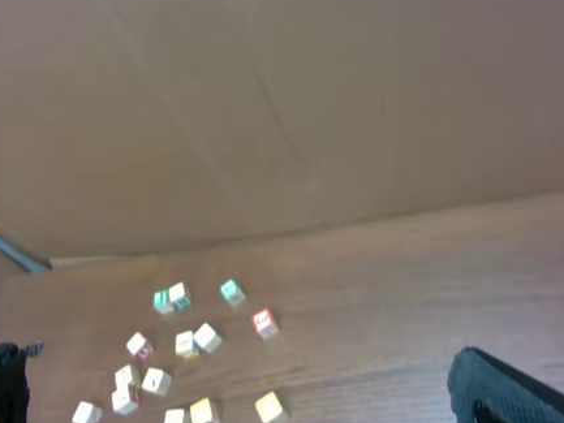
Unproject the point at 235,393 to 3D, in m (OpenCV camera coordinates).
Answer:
(-0.071, 0.273, 0.625)

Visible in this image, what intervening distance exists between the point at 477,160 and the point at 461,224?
105 millimetres

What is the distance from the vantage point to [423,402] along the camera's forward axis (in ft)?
1.736

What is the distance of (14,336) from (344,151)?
2.704ft

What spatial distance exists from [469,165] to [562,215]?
0.143 meters

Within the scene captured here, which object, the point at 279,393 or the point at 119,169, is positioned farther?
the point at 119,169

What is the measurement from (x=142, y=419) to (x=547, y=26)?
749 mm

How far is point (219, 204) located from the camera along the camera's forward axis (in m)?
0.764

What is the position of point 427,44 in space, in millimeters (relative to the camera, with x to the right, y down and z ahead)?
(164, -189, 492)

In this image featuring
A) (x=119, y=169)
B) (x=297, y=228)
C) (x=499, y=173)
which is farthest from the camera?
(x=297, y=228)

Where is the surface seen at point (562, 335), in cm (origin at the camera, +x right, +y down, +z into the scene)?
(33.1, 14.7, 52.5)

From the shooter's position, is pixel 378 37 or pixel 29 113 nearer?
pixel 378 37

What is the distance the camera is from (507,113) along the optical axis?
0.553 meters

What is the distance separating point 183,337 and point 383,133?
44.8 centimetres

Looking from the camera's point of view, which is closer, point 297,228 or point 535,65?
point 535,65

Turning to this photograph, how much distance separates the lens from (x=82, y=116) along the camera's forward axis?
2.100 feet

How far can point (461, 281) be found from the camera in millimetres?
612

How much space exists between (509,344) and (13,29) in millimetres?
757

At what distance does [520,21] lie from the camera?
0.462 m

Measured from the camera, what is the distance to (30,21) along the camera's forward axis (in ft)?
1.717

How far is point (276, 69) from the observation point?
0.536 metres

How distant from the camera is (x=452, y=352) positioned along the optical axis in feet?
1.823

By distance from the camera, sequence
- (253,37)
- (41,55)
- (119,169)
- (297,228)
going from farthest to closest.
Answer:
1. (297,228)
2. (119,169)
3. (41,55)
4. (253,37)
